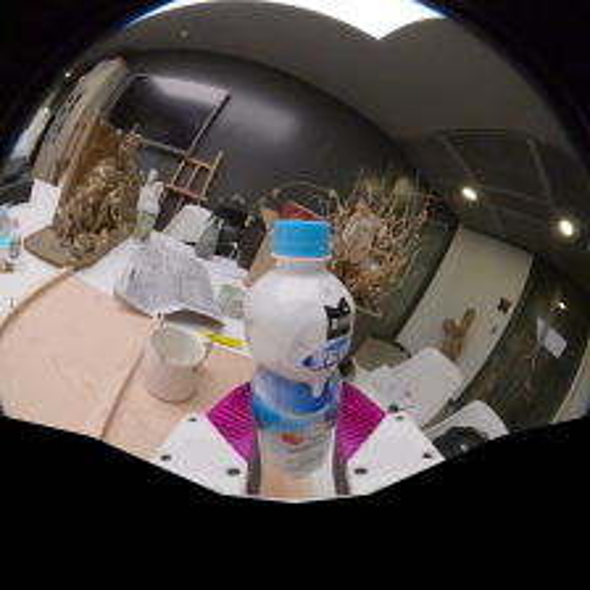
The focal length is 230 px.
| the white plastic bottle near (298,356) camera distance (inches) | 4 |
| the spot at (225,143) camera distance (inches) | 77 |
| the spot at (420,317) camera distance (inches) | 142 |
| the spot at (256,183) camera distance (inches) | 87 |
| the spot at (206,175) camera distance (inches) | 81 |
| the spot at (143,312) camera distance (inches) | 15 |
